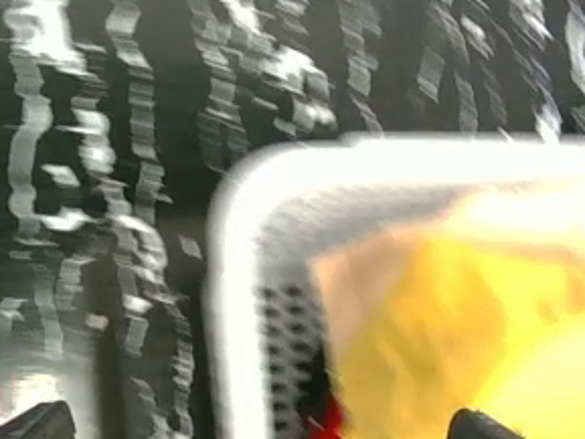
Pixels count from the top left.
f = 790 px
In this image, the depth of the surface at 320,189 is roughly 0.314 m.
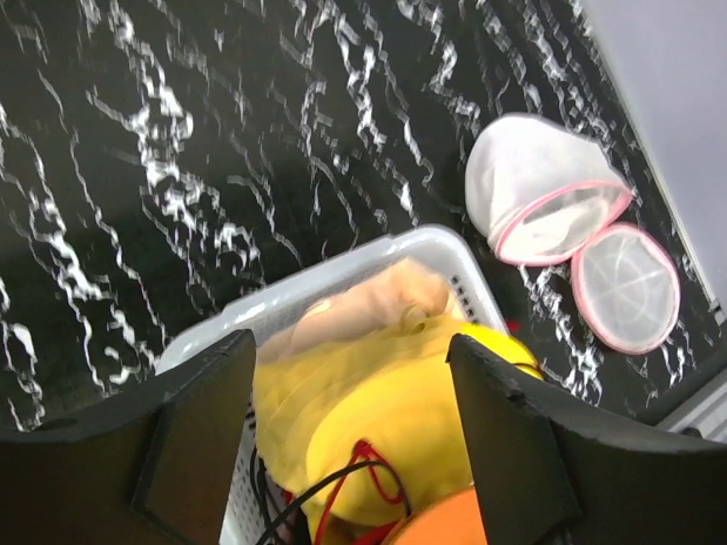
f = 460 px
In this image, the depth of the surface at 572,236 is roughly 0.514 m.
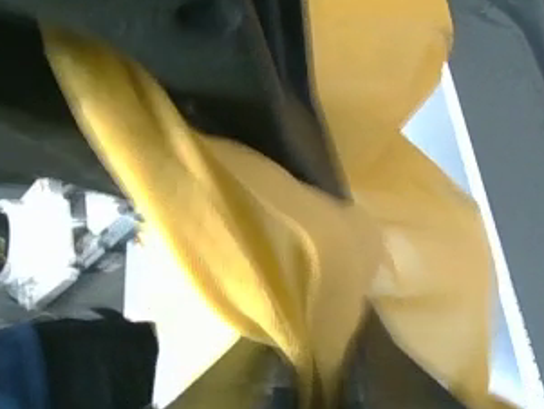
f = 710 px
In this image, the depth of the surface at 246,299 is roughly 0.099 m.
